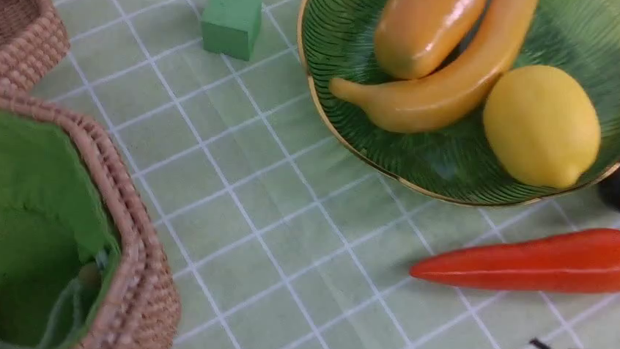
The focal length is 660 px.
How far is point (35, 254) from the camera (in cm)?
40.9
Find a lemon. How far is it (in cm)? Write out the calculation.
Location: (539, 114)
Endpoints: (510, 72), (575, 183)
Span in the image = √((575 - 510)² + (183 - 72)²) = 129 px
Real span ≈ 8.0 cm
Distance = focal length · real span / span in the image = 660 · 8.0 / 129 = 40.9 cm
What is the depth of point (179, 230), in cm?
44.1
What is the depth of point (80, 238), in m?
0.392
